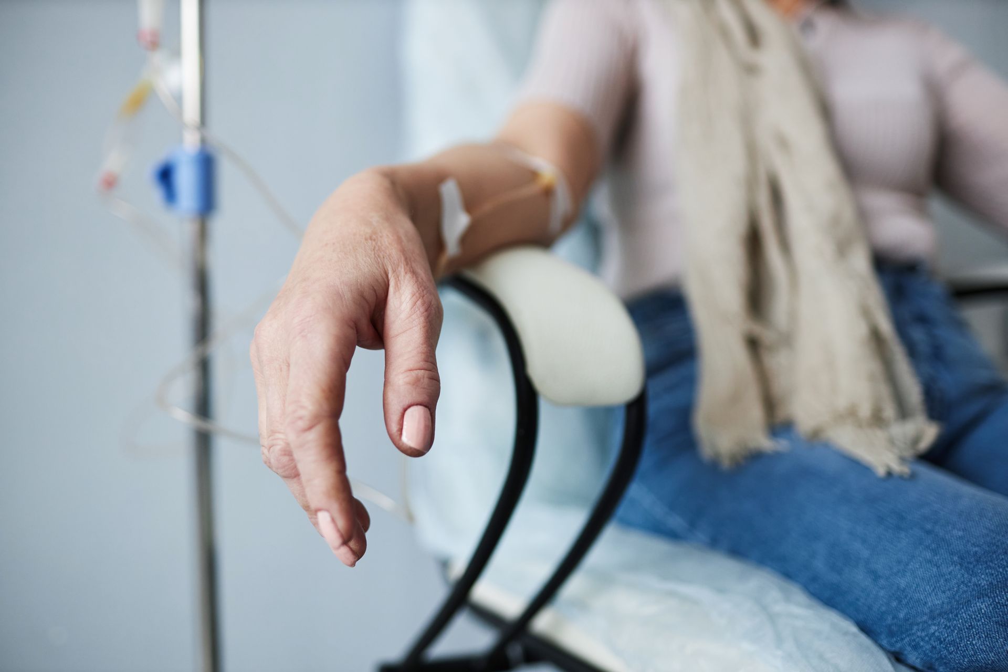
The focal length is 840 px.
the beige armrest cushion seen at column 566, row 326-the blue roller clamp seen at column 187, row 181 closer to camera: The beige armrest cushion
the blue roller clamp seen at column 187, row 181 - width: 0.045 meters
